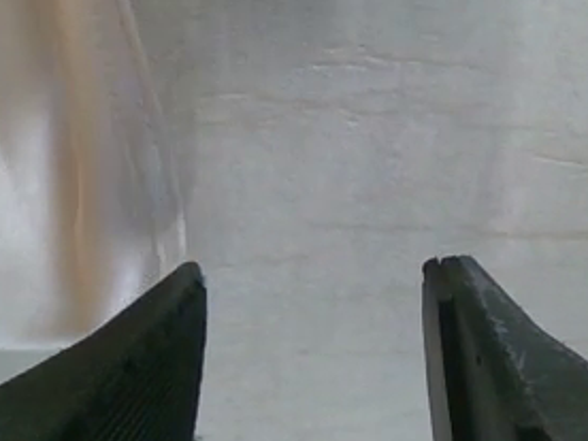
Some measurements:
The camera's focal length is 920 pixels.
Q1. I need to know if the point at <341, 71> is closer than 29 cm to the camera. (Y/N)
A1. Y.

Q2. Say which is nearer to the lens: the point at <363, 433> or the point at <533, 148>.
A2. From the camera's viewpoint, the closer of the point at <363, 433> and the point at <533, 148> is the point at <533, 148>.

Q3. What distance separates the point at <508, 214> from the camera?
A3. Measured from the camera, the point at <508, 214> is 23.5 cm away.

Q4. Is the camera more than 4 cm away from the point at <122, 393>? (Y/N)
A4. Y.

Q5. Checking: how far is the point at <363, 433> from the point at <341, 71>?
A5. Measured in 3D, the distance from the point at <363, 433> to the point at <341, 71> is 12.0 cm.

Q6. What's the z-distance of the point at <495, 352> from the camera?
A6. The point at <495, 352> sits 10.5 cm from the camera.

